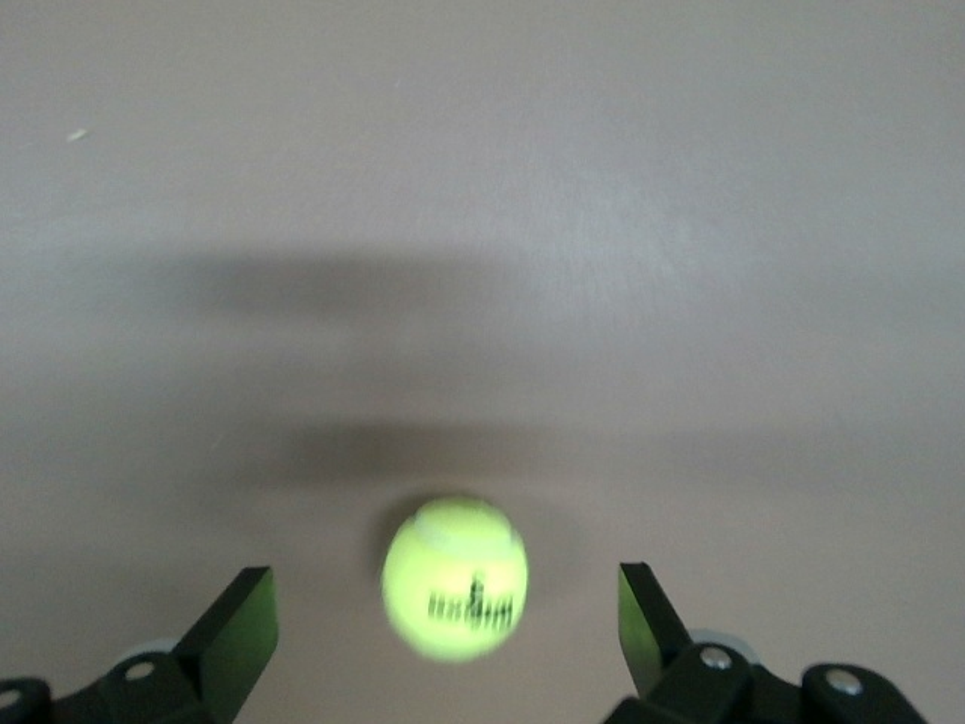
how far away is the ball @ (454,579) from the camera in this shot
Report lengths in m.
0.252

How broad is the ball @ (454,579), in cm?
6.8

